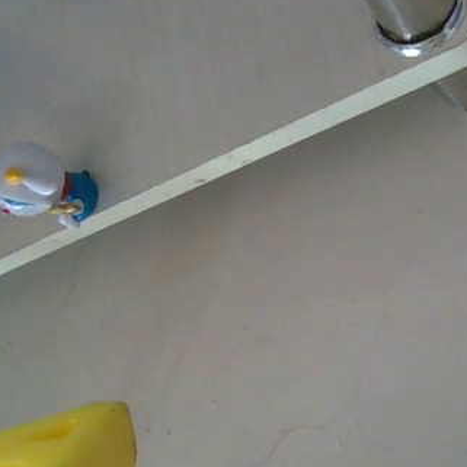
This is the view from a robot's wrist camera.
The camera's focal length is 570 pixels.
The off-center distance of the whitish figurine at 26,181 from the gripper centerline is 10.6 centimeters to the left.
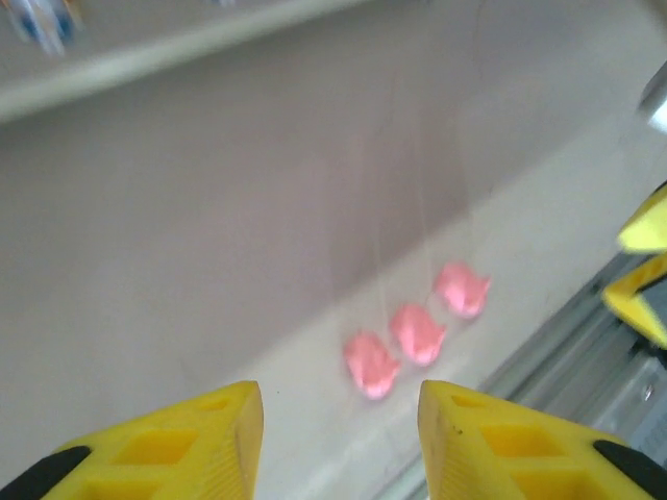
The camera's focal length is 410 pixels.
The off-center distance of the pink pig at 460,286 from the gripper centerline is 9.7 centimeters to the right.
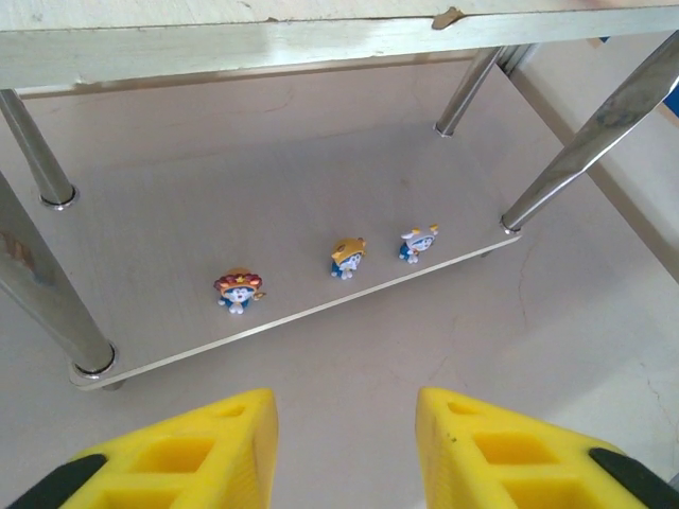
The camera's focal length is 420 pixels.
The off-center distance of the orange-topped figurine at 239,285 from the gripper centerline is 8.5 centimeters to the left.
